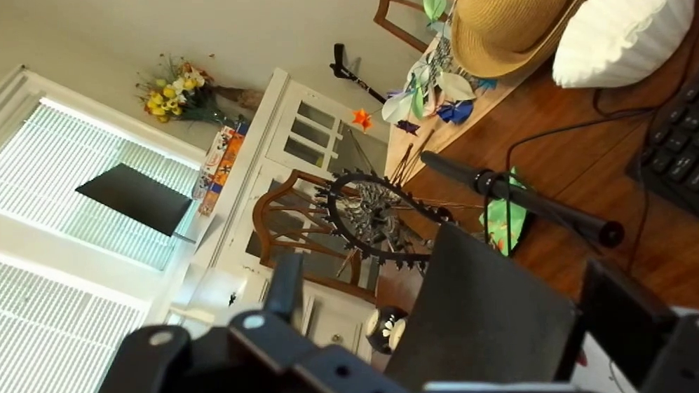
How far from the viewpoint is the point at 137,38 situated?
2.466 meters

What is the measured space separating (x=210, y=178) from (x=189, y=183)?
0.343 metres

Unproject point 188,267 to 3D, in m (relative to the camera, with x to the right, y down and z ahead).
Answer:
(-0.573, 0.256, 1.820)

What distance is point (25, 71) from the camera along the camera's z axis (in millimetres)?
2322

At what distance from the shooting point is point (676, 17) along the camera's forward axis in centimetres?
46.4

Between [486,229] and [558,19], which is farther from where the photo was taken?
[558,19]

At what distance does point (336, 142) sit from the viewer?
242.6cm

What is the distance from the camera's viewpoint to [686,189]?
0.386 m

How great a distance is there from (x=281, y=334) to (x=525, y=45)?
2.313ft

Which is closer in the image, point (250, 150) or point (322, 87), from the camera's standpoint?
point (250, 150)

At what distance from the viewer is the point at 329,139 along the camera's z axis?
241.9 cm

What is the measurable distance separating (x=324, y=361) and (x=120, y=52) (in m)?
2.805

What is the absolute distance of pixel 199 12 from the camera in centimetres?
229.5

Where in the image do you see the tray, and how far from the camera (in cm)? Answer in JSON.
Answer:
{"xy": [496, 314], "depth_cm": 16.4}

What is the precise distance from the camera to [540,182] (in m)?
0.592

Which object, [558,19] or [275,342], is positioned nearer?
[275,342]

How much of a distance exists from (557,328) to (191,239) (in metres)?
2.086

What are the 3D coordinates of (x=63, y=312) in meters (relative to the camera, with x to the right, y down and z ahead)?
(-1.087, 0.440, 1.926)
